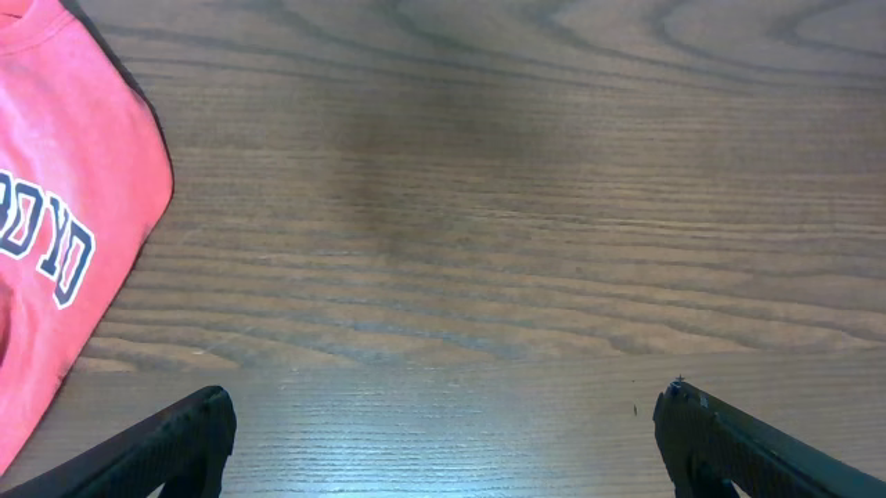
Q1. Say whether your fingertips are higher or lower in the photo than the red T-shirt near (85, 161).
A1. lower

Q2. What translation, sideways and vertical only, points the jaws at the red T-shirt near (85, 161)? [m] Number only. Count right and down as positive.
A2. -0.217, -0.003

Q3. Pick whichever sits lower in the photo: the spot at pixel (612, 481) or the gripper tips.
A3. the spot at pixel (612, 481)

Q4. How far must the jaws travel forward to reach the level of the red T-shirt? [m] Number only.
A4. 0.193

